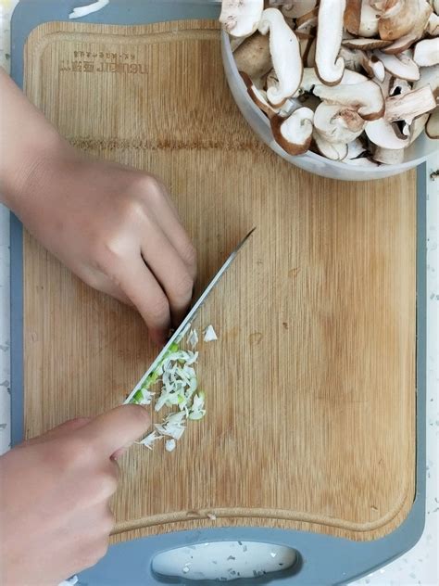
Which spans more at its longest, the board handle hole or the sliced mushroom near (x=282, y=56)?
board handle hole

Give me the range from the camera to the sliced mushroom near (x=282, y=56). Give it in inches. Number only.
25.2

teleop here, will the wooden cutting board fit between the pads at 6.3 inches open?
No.

How much distance separates the camera from the kitchen knife in inches? Number only.
25.9

